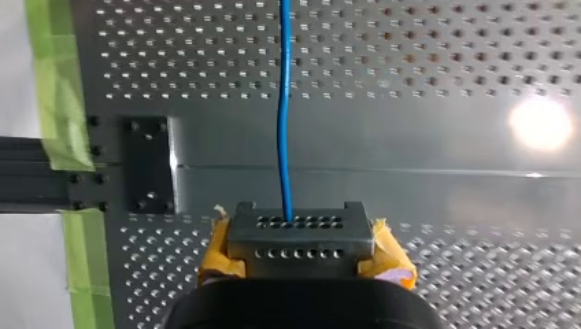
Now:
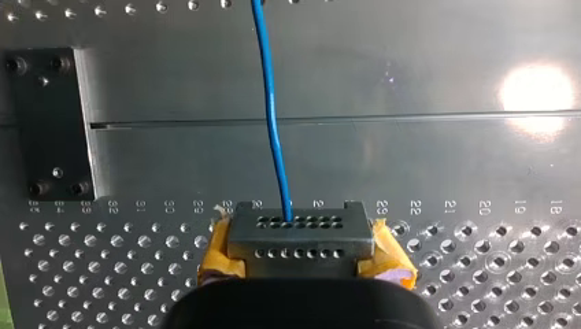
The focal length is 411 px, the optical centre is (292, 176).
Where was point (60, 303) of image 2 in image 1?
[145, 283]
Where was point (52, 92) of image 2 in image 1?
[153, 144]
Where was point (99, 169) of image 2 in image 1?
[180, 194]
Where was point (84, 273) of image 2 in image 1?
[163, 263]
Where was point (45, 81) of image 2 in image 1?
[149, 137]
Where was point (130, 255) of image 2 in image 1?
[196, 251]
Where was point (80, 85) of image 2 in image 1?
[171, 141]
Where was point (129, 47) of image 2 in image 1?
[204, 118]
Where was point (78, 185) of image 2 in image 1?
[165, 204]
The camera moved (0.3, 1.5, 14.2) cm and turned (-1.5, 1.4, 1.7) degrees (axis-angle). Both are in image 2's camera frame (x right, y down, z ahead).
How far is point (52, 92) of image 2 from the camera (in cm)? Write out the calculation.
Same point in image 1: (153, 144)
Lens distortion: small
Without the rotation = (153, 144) rotated by (1.5, -1.4, -1.7) degrees = (140, 137)
Parallax in x = 140 - 52 = 88 px
Pixels from centre = 140 - 292 = -152 px
Depth = (focal length * move right - pixels from centre * move ahead) / parallax = (411 * 0.3 - (-152) * 14.2) / 88 = (123.3 - (-2158.4)) / 88 = 2281.7 / 88 = 25.9 cm
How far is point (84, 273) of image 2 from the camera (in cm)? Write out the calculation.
Same point in image 1: (163, 263)
Lens distortion: small
Without the rotation = (163, 263) rotated by (1.5, -1.4, -1.7) degrees = (155, 256)
Parallax in x = 155 - 84 = 71 px
Pixels from centre = 155 - 292 = -137 px
Depth = (focal length * move right - pixels from centre * move ahead) / parallax = (411 * 0.3 - (-137) * 14.2) / 71 = (123.3 - (-1945.4)) / 71 = 2068.7 / 71 = 29.1 cm
